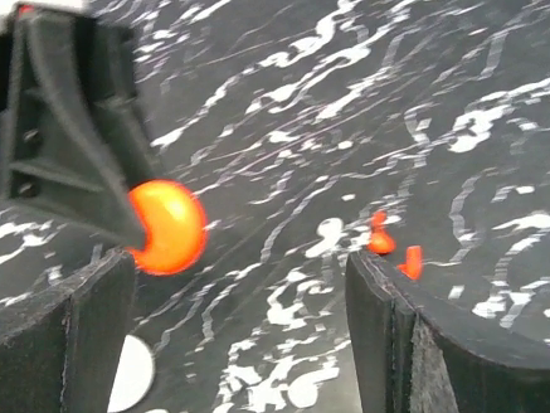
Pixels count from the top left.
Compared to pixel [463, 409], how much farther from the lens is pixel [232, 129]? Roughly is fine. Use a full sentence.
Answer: The offset in depth of pixel [232, 129] relative to pixel [463, 409] is 14 inches.
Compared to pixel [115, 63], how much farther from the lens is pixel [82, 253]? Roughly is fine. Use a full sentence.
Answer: The offset in depth of pixel [82, 253] relative to pixel [115, 63] is 5 inches.
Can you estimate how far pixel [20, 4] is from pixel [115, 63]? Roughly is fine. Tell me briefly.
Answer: The distance of pixel [115, 63] from pixel [20, 4] is about 2 inches.
